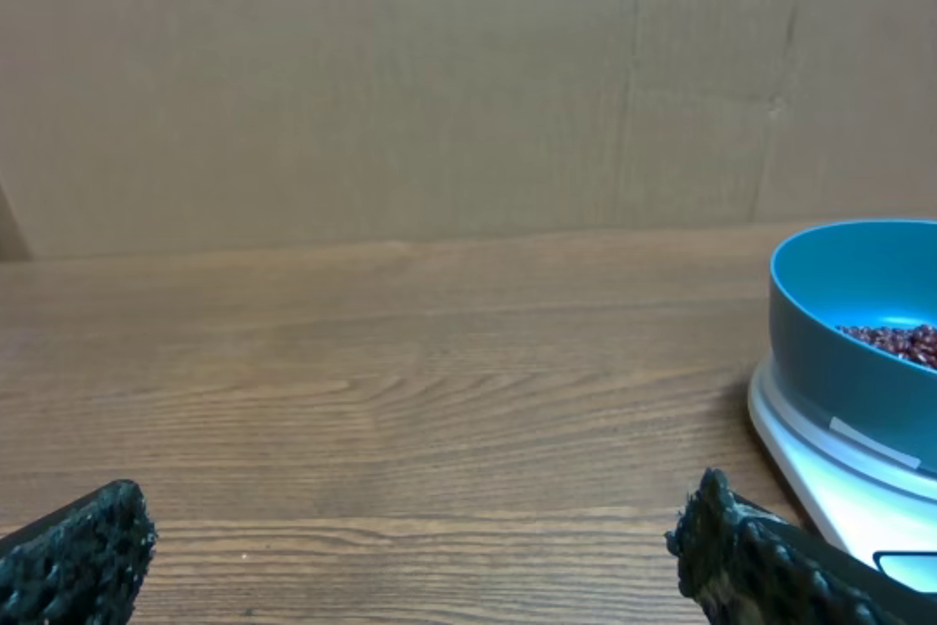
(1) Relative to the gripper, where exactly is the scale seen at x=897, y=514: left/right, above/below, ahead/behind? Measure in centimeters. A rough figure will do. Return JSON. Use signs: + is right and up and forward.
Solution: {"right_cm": 21, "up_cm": -12, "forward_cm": 11}
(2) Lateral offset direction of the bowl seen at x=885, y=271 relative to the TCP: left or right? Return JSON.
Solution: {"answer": "right"}
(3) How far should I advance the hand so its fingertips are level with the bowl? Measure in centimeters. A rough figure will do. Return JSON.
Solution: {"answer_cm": 24}
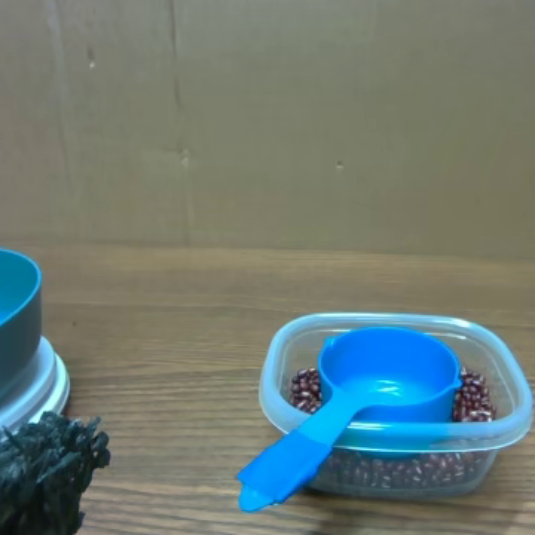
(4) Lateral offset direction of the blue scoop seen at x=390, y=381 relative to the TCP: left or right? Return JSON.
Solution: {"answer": "right"}
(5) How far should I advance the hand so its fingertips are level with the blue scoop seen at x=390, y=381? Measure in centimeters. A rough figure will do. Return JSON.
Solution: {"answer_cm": 20}
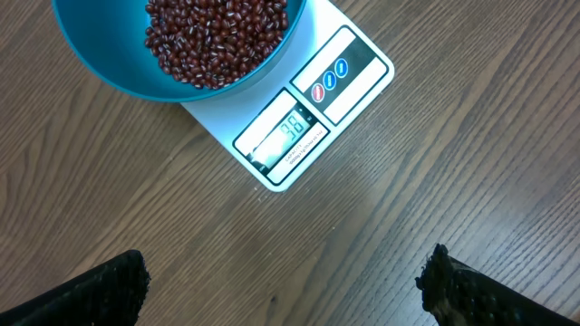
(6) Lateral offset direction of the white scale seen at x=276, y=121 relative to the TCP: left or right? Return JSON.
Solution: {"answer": "left"}
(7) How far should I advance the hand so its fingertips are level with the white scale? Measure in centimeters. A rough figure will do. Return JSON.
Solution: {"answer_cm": 17}
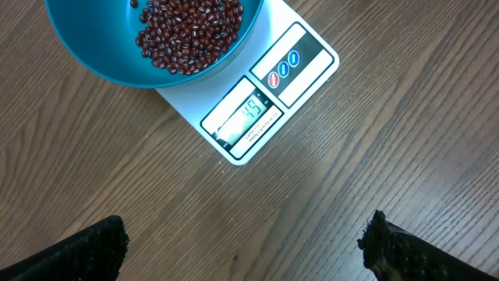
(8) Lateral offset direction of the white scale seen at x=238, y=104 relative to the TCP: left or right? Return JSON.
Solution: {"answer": "left"}
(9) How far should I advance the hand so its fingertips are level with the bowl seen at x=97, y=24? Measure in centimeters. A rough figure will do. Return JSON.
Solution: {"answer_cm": 18}
